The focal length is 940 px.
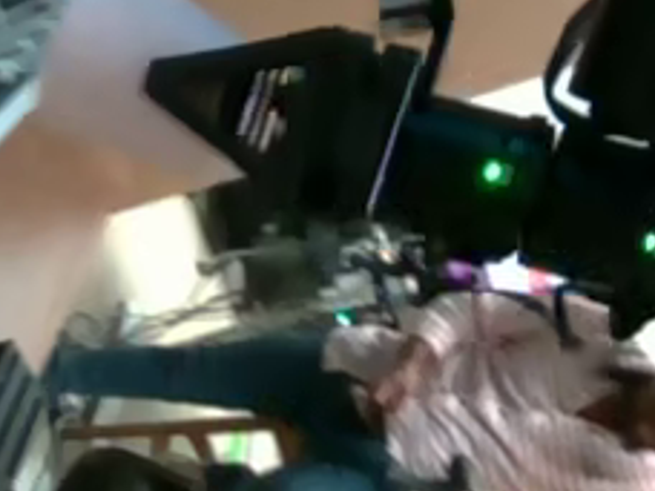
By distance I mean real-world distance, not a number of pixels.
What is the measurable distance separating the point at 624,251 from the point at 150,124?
18.3 cm

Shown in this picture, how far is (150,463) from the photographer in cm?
47.6

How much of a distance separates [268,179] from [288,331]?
1.865 metres

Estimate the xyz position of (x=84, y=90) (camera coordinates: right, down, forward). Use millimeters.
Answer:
(-101, -65, 378)

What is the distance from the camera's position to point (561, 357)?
1883mm

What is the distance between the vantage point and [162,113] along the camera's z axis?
0.375 metres

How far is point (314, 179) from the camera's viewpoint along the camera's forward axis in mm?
355

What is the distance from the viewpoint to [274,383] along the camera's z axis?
2116 millimetres

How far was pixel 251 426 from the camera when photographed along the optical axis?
7.152 ft

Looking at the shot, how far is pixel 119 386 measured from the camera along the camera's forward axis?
2188mm

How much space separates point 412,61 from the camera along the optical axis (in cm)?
35.0

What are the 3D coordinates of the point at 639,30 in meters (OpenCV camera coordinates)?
(0.100, -0.071, 0.342)

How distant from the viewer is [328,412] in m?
2.076

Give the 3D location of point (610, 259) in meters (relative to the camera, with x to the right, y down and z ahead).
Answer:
(0.097, 0.005, 0.365)
